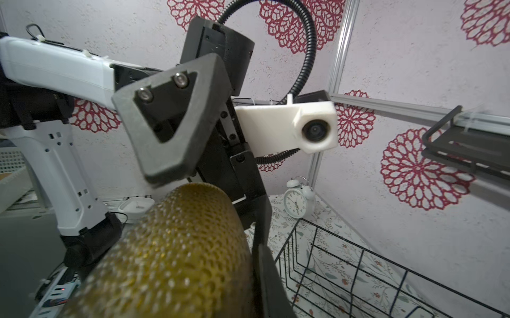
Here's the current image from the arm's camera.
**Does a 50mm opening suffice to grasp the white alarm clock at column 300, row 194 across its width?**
no

